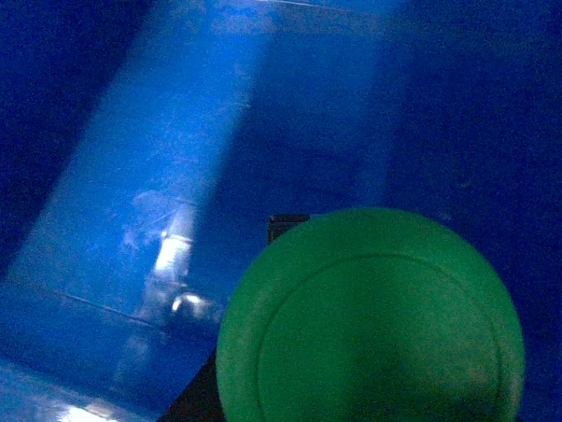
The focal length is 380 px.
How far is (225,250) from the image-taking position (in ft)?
0.911

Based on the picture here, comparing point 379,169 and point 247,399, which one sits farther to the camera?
point 379,169

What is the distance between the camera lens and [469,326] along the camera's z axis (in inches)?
2.36

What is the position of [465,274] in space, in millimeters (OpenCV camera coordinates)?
(30, 10, 60)

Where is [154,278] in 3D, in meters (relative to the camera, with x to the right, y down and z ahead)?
(-0.093, 0.050, 0.277)

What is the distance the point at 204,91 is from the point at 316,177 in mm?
132

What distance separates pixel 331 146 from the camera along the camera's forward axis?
0.298 meters

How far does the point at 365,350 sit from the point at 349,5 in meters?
0.349

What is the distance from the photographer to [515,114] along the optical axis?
0.947 ft

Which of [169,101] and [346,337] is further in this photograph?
[169,101]

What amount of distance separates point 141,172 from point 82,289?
103 millimetres

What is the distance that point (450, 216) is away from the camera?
26.6cm

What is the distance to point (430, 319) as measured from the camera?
0.195 feet

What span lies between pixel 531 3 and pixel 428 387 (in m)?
0.345

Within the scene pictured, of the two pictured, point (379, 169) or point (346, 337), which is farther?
point (379, 169)

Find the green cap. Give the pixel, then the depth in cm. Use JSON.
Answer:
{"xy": [370, 318], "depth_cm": 6.0}

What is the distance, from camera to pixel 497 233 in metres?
0.259

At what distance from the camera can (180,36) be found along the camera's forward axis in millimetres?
360
